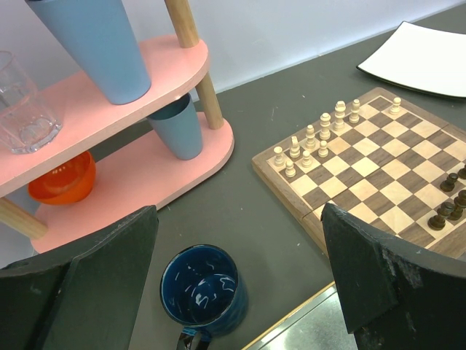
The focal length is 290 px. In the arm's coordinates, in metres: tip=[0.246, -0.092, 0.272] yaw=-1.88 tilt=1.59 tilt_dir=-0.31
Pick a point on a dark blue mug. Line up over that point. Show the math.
Dark blue mug: at (202, 289)
Where the gripper would land: (279, 321)
Error right in the picture ≈ -0.099 m
Error up in the picture ≈ 0.047 m
Picture right, in the arm's axes = (cos(yaw), sin(yaw)) = (cos(-1.88), sin(-1.88)) = (-0.304, -0.953)
Picture up, in the arm's axes = (-sin(yaw), cos(yaw)) = (0.953, -0.304)
Move = error right × picture right + error up × picture up = -0.099 × (-0.304, -0.953) + 0.047 × (0.953, -0.304) = (0.075, 0.080) m
Goal = tip + move = (0.246, -0.092) + (0.075, 0.080) = (0.321, -0.012) m
Distance to move = √(0.075² + 0.080²) = 0.110 m
Lined up to begin with (within 0.02 m)? 0.110 ≥ 0.02, so no
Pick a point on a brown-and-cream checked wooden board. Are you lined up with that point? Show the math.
Brown-and-cream checked wooden board: at (387, 163)
Where the gripper would land: (279, 321)
Error right in the picture ≈ 0.178 m
Error up in the picture ≈ 0.209 m
Picture right, in the arm's axes = (cos(yaw), sin(yaw)) = (cos(-1.88), sin(-1.88)) = (-0.304, -0.953)
Picture up, in the arm's axes = (-sin(yaw), cos(yaw)) = (0.953, -0.304)
Move = error right × picture right + error up × picture up = 0.178 × (-0.304, -0.953) + 0.209 × (0.953, -0.304) = (0.145, -0.233) m
Goal = tip + move = (0.246, -0.092) + (0.145, -0.233) = (0.391, -0.325) m
Distance to move = √(0.145² + (-0.233)²) = 0.274 m
Lined up (within 0.02 m)? 0.274 ≥ 0.02, so no
